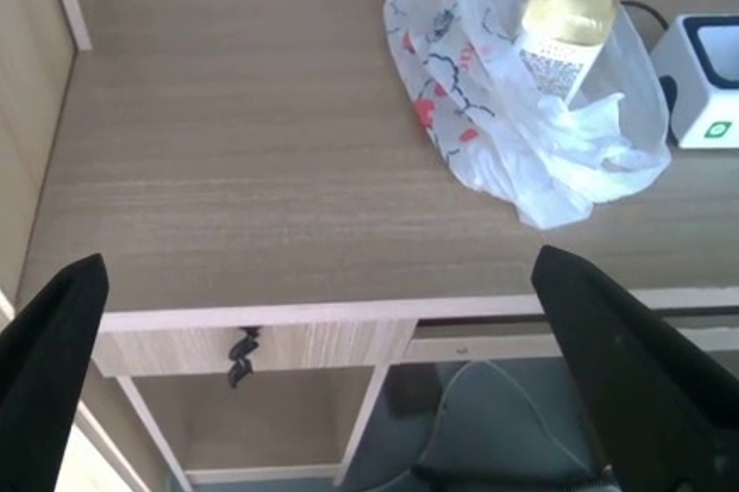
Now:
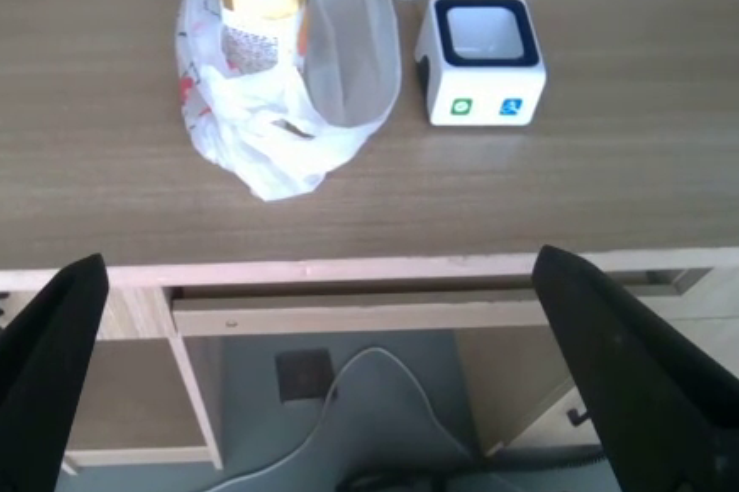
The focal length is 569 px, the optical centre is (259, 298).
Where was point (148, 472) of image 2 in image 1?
[265, 490]
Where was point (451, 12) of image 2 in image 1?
[701, 32]
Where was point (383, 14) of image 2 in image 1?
[626, 34]
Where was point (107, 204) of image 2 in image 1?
[373, 233]
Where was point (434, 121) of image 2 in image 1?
[684, 144]
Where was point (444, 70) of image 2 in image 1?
[711, 93]
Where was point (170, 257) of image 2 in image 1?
[457, 288]
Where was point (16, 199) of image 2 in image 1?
[276, 227]
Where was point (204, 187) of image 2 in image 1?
[467, 214]
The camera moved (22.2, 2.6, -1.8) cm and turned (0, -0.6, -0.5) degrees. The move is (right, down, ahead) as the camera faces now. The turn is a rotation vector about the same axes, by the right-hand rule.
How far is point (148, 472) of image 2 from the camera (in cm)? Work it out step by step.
Same point in image 1: (265, 490)
Lens distortion: small
Corrected for the turn = (265, 490) rotated by (0, 0.6, 0.5) degrees = (269, 490)
Shift in x = 269 - 148 = 121 px
Pixels from centre = 269 - 259 = 10 px
Depth = (focal length · move right - pixels from centre · move ahead) / shift = (569 · 22.2 - 10 · (-1.8)) / 121 = (12631.8 - (-18)) / 121 = 12649.8 / 121 = 104.5 cm
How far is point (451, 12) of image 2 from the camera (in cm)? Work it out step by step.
Same point in image 1: (701, 32)
Lens distortion: small
Corrected for the turn = (701, 32) rotated by (0, 0.6, 0.5) degrees = (713, 34)
Shift in x = 713 - 451 = 262 px
Pixels from centre = 713 - 259 = 454 px
Depth = (focal length · move right - pixels from centre · move ahead) / shift = (569 · 22.2 - 454 · (-1.8)) / 262 = (12631.8 - (-817.2)) / 262 = 13449 / 262 = 51.3 cm
